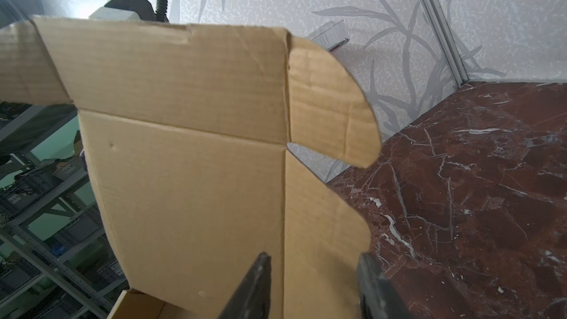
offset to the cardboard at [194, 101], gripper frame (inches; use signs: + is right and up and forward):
(-2, 2, 2)
